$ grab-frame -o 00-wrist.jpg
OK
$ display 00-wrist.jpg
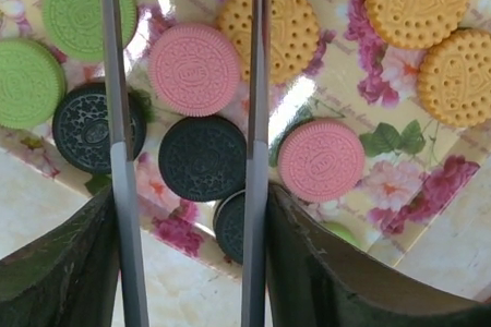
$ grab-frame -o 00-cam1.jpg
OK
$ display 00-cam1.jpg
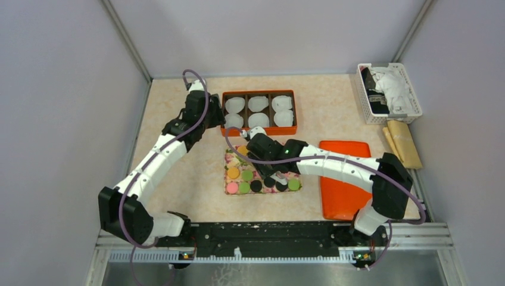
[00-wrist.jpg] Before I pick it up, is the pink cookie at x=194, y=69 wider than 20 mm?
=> yes
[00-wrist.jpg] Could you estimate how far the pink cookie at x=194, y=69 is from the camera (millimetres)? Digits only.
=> 221
